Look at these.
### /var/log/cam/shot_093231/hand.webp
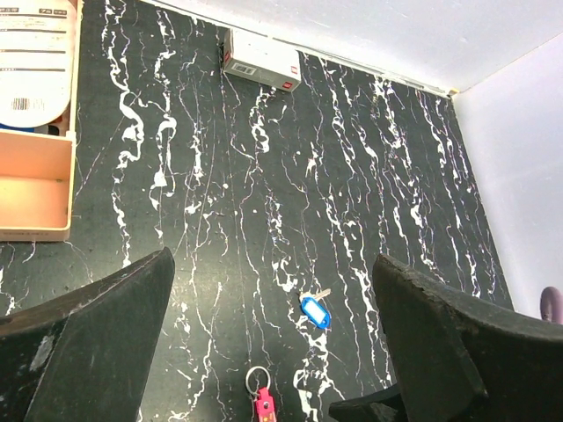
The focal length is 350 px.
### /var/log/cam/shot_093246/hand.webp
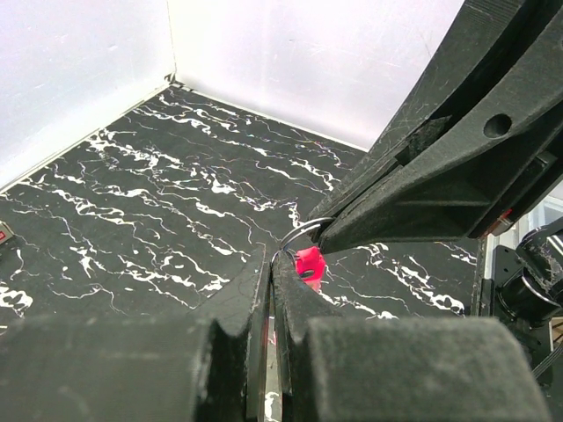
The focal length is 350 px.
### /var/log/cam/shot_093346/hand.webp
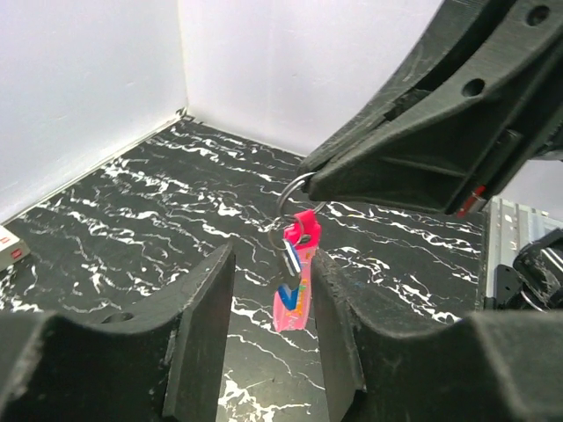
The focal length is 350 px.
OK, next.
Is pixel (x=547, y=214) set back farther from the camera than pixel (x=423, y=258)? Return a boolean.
True
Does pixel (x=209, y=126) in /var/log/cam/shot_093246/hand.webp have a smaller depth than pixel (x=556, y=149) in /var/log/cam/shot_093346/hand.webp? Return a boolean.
False
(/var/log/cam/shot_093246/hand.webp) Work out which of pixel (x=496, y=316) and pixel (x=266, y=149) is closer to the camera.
Pixel (x=496, y=316).
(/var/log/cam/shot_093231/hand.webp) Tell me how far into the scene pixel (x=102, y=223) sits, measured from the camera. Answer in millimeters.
346 mm.
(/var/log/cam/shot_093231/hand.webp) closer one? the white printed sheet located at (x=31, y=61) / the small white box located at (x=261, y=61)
The white printed sheet.
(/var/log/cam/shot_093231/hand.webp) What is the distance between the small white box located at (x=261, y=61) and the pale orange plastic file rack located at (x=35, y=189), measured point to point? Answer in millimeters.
323 mm.
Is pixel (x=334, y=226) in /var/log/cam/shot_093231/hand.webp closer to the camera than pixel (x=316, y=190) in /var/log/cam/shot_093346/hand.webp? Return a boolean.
False
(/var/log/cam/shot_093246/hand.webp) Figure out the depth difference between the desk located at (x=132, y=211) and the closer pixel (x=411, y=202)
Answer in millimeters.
385 mm.
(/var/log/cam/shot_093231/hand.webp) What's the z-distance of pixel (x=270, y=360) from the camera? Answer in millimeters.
393 mm.
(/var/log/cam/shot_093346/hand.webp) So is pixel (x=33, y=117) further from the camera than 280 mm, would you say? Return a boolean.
True
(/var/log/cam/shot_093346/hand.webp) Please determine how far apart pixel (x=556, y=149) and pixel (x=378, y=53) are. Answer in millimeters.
475 mm.
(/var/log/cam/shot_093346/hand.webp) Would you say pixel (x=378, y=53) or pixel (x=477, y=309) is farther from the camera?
Pixel (x=378, y=53).
